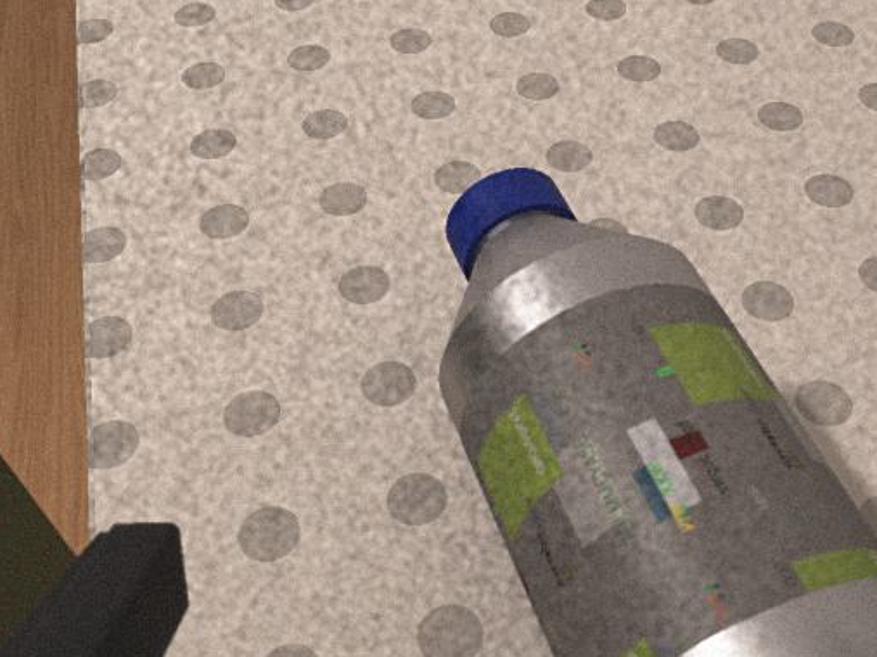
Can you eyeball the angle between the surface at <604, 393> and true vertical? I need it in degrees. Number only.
71

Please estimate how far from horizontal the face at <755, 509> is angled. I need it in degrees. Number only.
7

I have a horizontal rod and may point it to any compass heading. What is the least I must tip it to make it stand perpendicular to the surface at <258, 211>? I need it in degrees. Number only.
90

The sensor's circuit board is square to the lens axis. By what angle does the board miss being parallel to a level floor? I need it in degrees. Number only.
39

